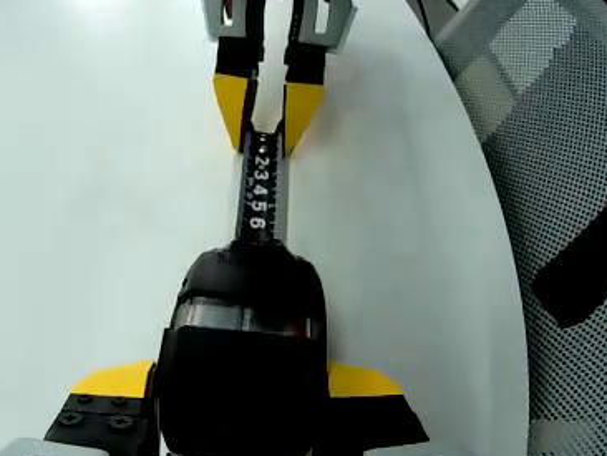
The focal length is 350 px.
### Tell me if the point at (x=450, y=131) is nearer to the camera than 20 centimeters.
Nope

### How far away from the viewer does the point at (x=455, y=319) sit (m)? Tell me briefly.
The range from the camera to the point at (x=455, y=319) is 0.184 meters.

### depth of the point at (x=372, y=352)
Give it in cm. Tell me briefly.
The point at (x=372, y=352) is at a depth of 16.9 centimeters.

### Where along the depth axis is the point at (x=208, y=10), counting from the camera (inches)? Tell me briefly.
The point at (x=208, y=10) is at a depth of 6.7 inches.

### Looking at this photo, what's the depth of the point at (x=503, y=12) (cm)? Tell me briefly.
The camera sees the point at (x=503, y=12) at a depth of 24.7 centimeters.

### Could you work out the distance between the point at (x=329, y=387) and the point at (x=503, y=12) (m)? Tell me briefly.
The point at (x=329, y=387) and the point at (x=503, y=12) sit about 0.343 meters from each other.

